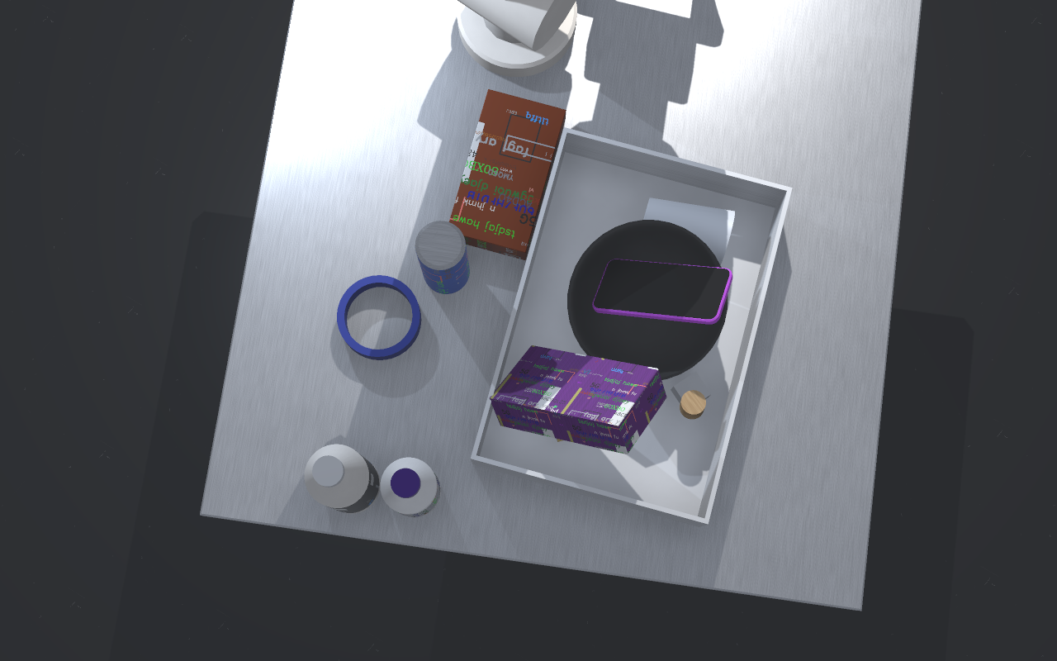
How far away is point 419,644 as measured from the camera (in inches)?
91.12

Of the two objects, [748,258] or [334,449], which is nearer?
[334,449]

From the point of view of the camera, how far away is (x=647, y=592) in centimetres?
233.2

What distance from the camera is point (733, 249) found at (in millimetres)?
1607

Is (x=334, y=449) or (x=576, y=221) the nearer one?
(x=334, y=449)

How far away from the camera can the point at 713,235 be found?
5.069 feet

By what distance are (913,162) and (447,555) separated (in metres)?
1.058

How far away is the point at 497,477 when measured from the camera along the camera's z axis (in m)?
1.563

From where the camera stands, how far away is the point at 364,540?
2.343m

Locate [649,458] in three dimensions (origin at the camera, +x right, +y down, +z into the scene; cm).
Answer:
(13.5, 14.2, 156.5)

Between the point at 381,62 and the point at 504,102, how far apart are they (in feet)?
0.535

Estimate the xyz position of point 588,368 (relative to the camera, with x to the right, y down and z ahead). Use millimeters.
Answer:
(63, 41, 1492)

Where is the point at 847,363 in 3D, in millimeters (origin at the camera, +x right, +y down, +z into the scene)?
(360, 37, 1588)

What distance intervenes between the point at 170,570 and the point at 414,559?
1.329 ft

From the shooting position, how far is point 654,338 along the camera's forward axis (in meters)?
1.584

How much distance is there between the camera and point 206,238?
243.3 centimetres

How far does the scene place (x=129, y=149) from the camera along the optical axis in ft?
8.070

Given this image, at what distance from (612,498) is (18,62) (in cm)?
154.5

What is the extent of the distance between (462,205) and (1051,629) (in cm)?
135.7

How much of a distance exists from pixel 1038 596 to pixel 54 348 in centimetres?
170.4
